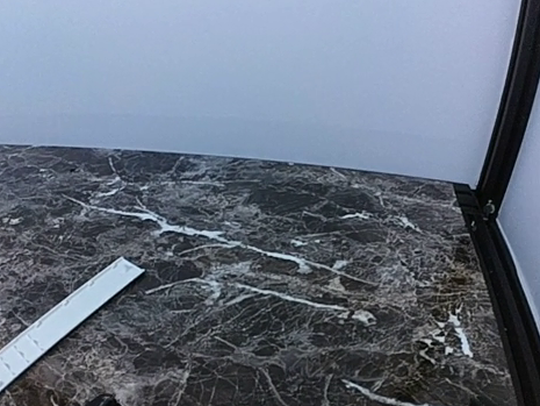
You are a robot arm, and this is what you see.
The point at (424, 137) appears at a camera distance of 44 cm.
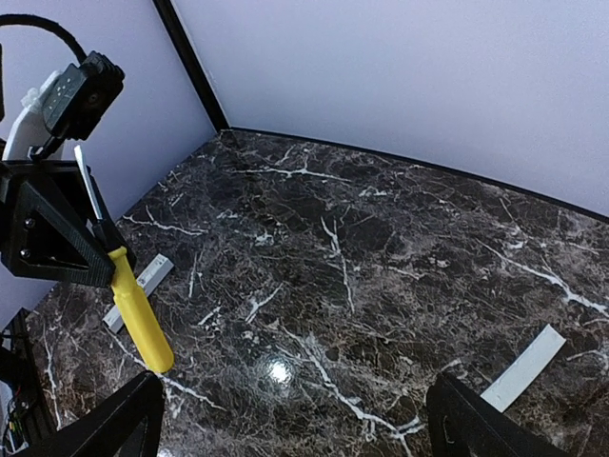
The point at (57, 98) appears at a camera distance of 14 cm.
